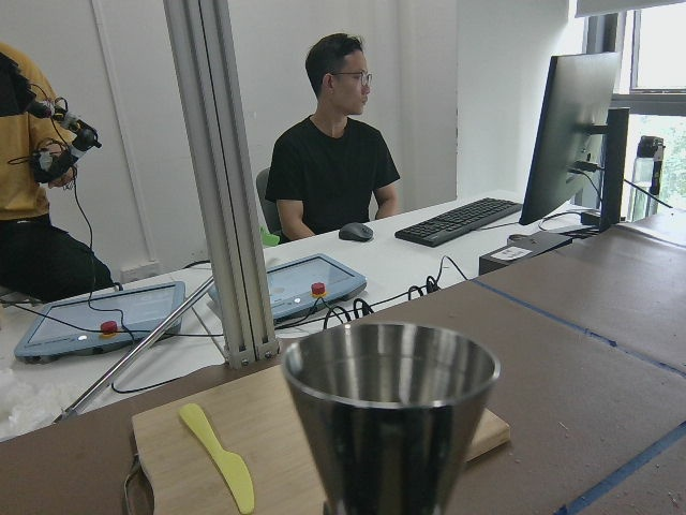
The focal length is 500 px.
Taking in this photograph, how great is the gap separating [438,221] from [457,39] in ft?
3.870

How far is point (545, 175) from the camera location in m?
0.985

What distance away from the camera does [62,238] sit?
4.486 feet

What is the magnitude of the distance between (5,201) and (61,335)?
0.703 meters

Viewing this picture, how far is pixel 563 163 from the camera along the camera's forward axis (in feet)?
3.446

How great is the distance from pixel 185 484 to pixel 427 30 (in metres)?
2.361

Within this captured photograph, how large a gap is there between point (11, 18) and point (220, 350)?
184.8cm

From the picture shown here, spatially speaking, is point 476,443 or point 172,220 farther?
point 172,220

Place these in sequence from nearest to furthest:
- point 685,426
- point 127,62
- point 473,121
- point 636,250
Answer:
point 685,426
point 636,250
point 127,62
point 473,121

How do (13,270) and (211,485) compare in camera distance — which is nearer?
(211,485)

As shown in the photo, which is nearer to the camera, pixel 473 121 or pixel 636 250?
pixel 636 250

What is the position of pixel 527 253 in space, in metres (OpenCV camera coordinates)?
(0.386, -0.014, 1.045)

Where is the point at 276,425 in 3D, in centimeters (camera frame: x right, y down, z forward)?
(-7.0, 17.2, 51.8)

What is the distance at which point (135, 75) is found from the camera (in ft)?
7.235

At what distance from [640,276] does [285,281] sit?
0.681 metres

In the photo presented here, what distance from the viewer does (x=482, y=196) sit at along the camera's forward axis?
1.729 m

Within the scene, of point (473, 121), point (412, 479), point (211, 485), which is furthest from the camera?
point (473, 121)

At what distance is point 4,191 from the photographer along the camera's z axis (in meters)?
1.407

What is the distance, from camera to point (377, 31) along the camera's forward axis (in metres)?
2.587

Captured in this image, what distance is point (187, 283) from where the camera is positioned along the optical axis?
1.193 m

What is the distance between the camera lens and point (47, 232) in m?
1.373

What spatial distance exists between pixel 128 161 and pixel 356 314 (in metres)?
1.838

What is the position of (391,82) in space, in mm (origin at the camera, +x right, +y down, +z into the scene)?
(252, -935, 2619)
